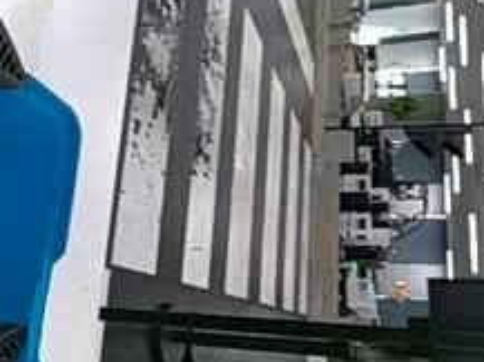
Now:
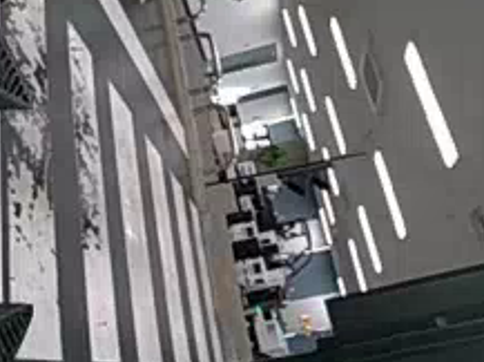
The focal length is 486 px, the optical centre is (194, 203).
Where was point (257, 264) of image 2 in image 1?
[362, 220]
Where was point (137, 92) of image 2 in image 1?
[272, 21]
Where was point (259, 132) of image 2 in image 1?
[396, 81]
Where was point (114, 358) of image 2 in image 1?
[203, 283]
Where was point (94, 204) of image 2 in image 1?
[209, 132]
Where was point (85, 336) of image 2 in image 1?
[180, 256]
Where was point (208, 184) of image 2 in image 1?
[328, 128]
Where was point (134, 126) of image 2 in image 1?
[263, 57]
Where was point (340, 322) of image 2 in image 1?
[439, 305]
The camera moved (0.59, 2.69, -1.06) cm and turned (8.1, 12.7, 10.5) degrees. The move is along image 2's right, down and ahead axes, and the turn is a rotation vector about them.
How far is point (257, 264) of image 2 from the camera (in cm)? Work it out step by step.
Match in image 1: (362, 220)
Lens distortion: small
With the camera's turn undone = (362, 220) rotated by (-8.1, -12.7, -10.5) degrees = (256, 267)
Disparity in y = 267 - 264 = 3 px, too small to triangulate
Estimated depth ≈ 967.1 cm
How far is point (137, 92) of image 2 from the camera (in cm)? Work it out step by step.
Match in image 1: (272, 21)
Lens distortion: small
With the camera's turn undone = (272, 21) rotated by (-8.1, -12.7, -10.5) degrees = (136, 95)
Disparity in y = 95 - 92 = 3 px, too small to triangulate
Estimated depth ≈ 487.8 cm
